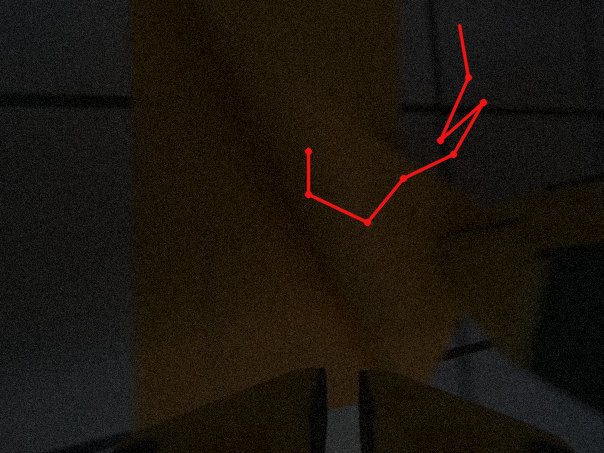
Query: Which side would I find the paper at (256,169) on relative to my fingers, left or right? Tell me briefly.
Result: left
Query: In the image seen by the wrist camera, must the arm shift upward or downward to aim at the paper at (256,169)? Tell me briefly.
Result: Up, as the camera sees it.
